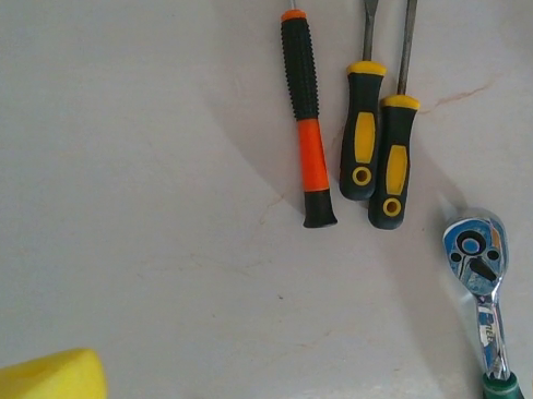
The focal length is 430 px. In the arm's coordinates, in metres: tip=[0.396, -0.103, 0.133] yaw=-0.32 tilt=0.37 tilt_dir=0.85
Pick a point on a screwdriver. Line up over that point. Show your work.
Screwdriver: at (297, 50)
Spot straight below the gripper: (282, 258)
Offset right in the image ≈ 0.007 m
Offset up in the image ≈ 0.093 m
Image right, in the arm's axes = (cos(yaw), sin(yaw)) = (cos(-0.32), sin(-0.32)) = (0.949, -0.315)
Image up, in the arm's axes = (-sin(yaw), cos(yaw)) = (0.315, 0.949)
Move = offset right × image right + offset up × image up = 0.007 × (0.949, -0.315) + 0.093 × (0.315, 0.949) = (0.036, 0.086) m
Target = tip + move = (0.396, -0.103) + (0.036, 0.086) = (0.432, -0.017) m
Length of the move = √(0.036² + 0.086²) = 0.093 m
Lined up already (within 0.02 m)? 0.093 ≥ 0.02, so no
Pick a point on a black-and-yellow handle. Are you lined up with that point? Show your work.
Black-and-yellow handle: at (360, 135)
Spot straight below the gripper: (282, 258)
Offset right in the image ≈ 0.035 m
Offset up in the image ≈ 0.057 m
Image right, in the arm's axes = (cos(yaw), sin(yaw)) = (cos(-0.32), sin(-0.32)) = (0.949, -0.315)
Image up, in the arm's axes = (-sin(yaw), cos(yaw)) = (0.315, 0.949)
Move = offset right × image right + offset up × image up = 0.035 × (0.949, -0.315) + 0.057 × (0.315, 0.949) = (0.051, 0.043) m
Target = tip + move = (0.396, -0.103) + (0.051, 0.043) = (0.447, -0.060) m
Length of the move = √(0.051² + 0.043²) = 0.067 m
Lined up (within 0.02 m)? 0.067 ≥ 0.02, so no
